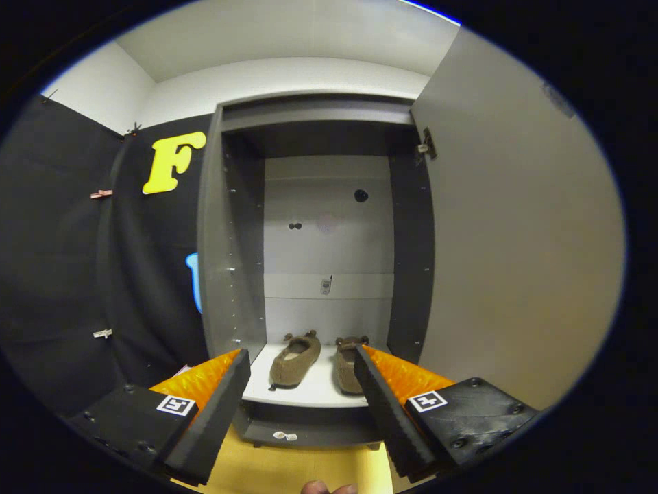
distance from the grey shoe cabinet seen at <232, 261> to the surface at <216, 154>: 0.219 meters.
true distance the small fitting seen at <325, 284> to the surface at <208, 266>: 0.347 meters.
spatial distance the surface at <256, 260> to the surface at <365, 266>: 0.281 meters.
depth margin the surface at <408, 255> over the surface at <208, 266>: 0.166 meters.
